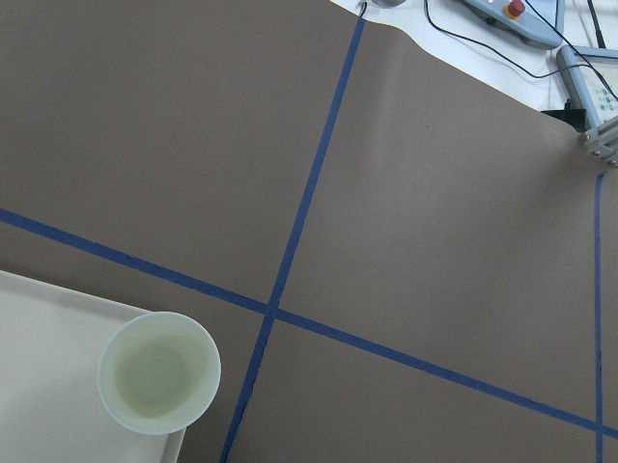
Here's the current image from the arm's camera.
* **grip width for the cup at (159, 366):** 3.0 inches
